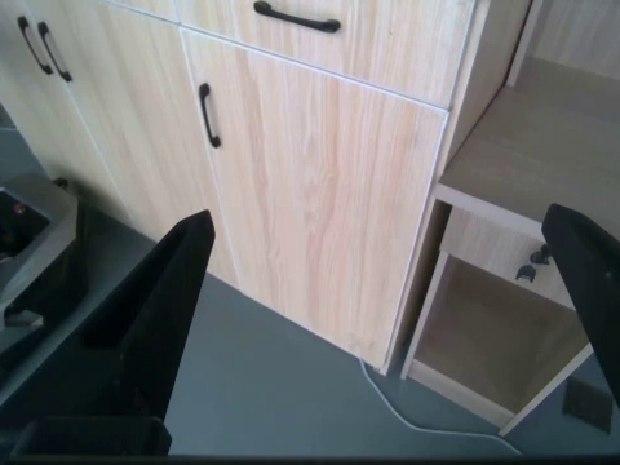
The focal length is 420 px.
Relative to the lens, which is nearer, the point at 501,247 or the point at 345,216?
the point at 501,247

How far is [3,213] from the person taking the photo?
1.185 metres

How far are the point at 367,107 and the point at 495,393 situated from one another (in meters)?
0.716

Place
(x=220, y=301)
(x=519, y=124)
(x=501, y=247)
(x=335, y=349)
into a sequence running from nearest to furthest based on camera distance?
1. (x=501, y=247)
2. (x=519, y=124)
3. (x=335, y=349)
4. (x=220, y=301)

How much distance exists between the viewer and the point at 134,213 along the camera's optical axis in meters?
1.205

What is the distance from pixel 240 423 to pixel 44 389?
1017 mm

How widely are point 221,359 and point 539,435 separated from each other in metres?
0.799

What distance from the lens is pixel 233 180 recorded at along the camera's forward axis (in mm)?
825

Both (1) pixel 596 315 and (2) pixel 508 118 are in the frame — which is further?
(2) pixel 508 118

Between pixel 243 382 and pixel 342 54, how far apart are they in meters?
0.814

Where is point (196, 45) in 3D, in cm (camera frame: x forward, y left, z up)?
(65.4, 16.7, 27.7)

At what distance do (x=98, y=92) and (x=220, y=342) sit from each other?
643mm

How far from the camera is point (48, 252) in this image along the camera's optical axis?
1088mm

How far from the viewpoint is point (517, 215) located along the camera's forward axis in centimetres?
53.0

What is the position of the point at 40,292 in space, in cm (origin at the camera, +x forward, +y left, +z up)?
(109.2, 66.1, -15.0)

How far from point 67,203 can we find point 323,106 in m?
0.862

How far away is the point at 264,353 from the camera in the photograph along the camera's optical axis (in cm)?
109.4

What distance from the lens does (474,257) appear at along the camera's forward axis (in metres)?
0.628

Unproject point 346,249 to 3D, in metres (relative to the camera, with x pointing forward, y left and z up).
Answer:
(0.774, -0.069, -0.034)

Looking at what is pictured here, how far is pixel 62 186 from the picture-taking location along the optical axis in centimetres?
128.4

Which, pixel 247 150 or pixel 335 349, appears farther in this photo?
pixel 335 349

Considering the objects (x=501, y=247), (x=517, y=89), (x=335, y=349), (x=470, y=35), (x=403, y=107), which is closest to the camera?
(x=470, y=35)

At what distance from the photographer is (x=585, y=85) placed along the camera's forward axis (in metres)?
0.718
